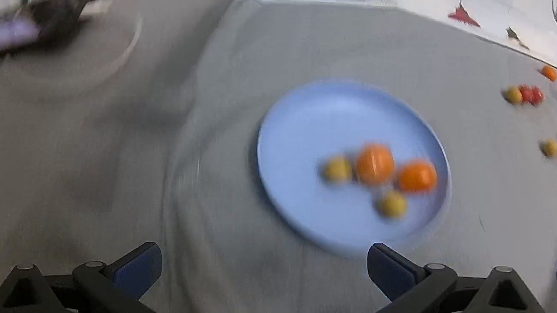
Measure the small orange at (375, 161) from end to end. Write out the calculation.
Physical size: about 3.9 cm
Opposite edges: (375, 143), (375, 184)
Apparent size = 184 - 143 = 41 px
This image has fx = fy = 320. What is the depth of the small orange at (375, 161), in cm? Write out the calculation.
Distance from the camera = focal length * physical size / apparent size = 320 * 3.9 / 41 = 30.4 cm
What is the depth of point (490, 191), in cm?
30.2
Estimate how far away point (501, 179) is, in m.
0.31
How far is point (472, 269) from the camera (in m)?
0.26
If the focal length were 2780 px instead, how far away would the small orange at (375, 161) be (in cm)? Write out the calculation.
Distance from the camera = focal length * physical size / apparent size = 2780 * 3.9 / 41 = 264.4 cm
